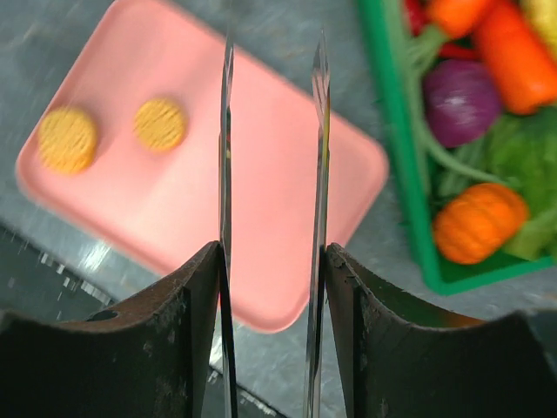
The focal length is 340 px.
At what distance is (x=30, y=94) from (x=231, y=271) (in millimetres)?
257

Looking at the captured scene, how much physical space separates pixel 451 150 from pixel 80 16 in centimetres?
37.6

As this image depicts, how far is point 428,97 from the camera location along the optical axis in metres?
0.292

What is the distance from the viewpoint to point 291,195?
34.2 cm

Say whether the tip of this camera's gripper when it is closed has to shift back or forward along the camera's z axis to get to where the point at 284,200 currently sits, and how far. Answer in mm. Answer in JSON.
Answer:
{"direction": "forward", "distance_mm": 192}

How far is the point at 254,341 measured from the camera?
35.3 centimetres

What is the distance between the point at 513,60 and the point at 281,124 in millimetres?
202

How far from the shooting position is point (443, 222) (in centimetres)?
29.9

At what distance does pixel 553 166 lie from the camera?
10.72 inches

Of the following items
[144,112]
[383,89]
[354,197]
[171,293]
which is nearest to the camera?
[171,293]

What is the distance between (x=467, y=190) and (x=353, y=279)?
246mm

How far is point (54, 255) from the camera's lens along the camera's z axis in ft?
1.095

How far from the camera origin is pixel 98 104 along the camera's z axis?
32.4 cm

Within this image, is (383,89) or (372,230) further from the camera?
(372,230)

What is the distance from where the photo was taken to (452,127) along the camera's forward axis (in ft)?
0.951

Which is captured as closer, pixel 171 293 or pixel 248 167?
pixel 171 293

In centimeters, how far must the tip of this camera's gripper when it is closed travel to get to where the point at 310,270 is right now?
20.7

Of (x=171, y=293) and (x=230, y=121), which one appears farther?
(x=230, y=121)

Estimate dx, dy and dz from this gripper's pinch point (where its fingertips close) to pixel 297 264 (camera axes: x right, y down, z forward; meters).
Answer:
(0.023, 0.037, 0.197)

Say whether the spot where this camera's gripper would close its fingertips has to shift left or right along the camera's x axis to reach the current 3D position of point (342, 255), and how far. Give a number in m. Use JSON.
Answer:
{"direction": "right", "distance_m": 0.026}

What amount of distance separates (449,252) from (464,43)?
0.194 meters

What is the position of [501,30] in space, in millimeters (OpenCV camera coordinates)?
(188, -151, 282)

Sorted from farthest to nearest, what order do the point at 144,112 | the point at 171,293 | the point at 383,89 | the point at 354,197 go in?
the point at 354,197, the point at 144,112, the point at 383,89, the point at 171,293

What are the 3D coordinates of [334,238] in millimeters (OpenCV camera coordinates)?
(58, 28, 347)

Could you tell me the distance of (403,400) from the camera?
0.067 metres

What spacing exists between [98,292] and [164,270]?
0.232ft

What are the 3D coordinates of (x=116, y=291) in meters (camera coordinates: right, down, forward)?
(-0.161, 0.081, 0.340)
